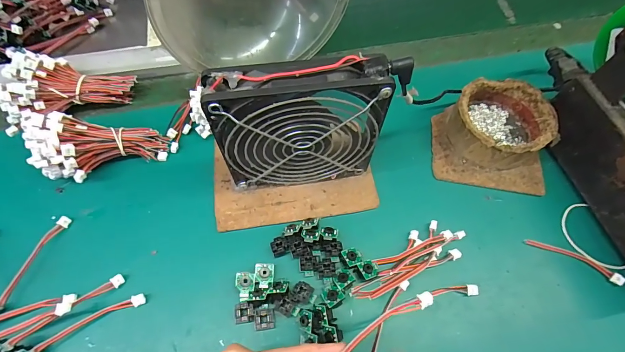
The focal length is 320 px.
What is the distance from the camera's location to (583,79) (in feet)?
0.90

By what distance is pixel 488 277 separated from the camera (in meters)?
0.27

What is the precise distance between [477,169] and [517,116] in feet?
0.26

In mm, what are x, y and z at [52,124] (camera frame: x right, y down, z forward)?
(-217, -43, 269)

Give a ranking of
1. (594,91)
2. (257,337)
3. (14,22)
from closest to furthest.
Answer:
1. (257,337)
2. (594,91)
3. (14,22)

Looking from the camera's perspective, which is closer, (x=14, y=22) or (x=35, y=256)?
(x=35, y=256)

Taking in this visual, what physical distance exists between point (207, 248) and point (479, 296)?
0.22m

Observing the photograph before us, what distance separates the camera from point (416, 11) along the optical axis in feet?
1.39

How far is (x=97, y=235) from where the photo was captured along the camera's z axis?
275 mm

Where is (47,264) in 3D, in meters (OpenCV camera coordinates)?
(-0.214, 0.072, 0.261)

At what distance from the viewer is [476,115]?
32.5 centimetres

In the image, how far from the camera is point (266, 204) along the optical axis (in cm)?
28.8

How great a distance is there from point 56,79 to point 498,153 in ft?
1.36

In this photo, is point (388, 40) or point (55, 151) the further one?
point (388, 40)

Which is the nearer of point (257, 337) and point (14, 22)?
point (257, 337)

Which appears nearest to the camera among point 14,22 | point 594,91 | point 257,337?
point 257,337

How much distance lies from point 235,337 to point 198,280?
52mm

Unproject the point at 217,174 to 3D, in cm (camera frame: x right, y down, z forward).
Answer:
(-8.8, -0.1, 29.9)

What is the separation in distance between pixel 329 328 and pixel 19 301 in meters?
0.24

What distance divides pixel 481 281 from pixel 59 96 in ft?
1.36

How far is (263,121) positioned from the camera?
20.9 centimetres

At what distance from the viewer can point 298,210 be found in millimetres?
285

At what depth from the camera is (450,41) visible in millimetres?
388
